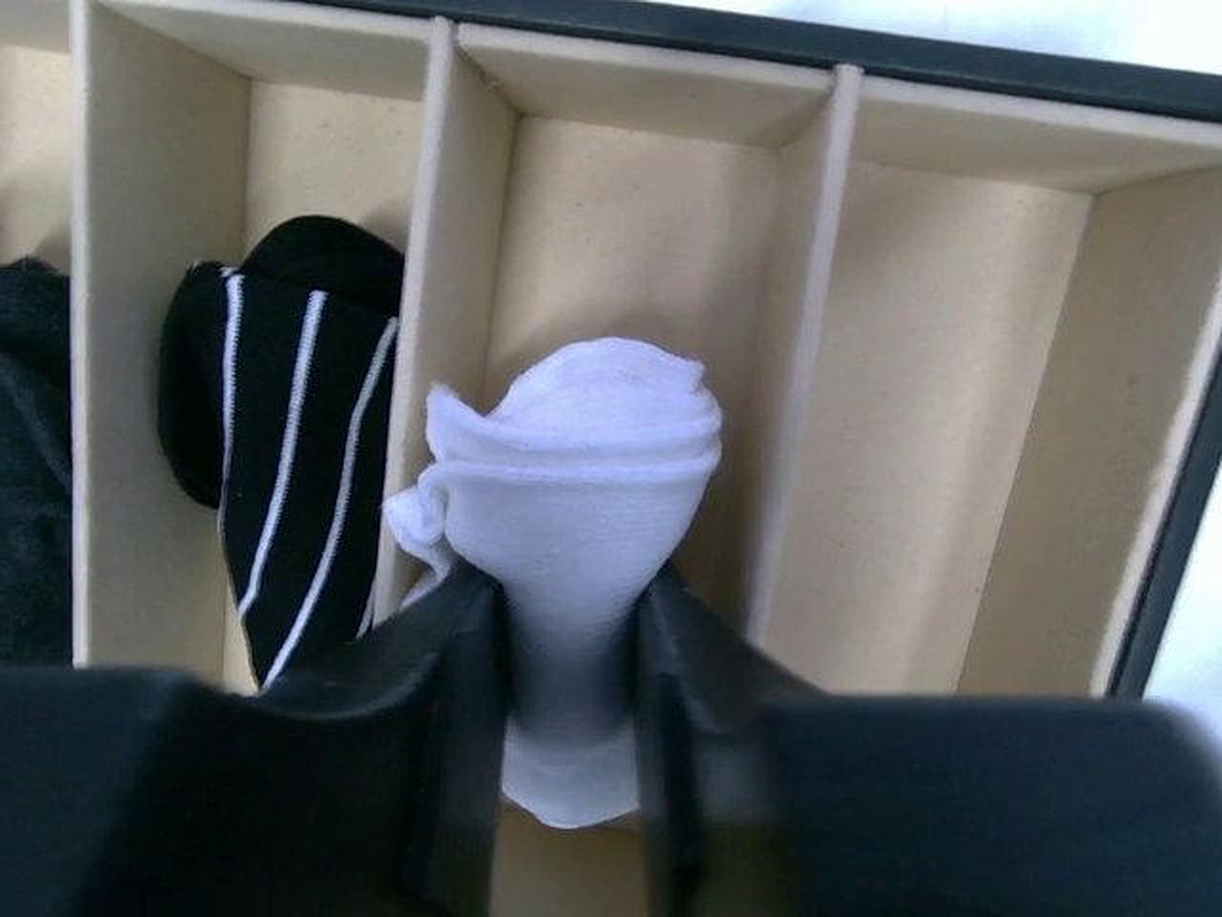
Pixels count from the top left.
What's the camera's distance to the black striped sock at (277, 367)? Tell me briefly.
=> From the viewpoint of this photo, the black striped sock at (277, 367) is 13.0 cm away.
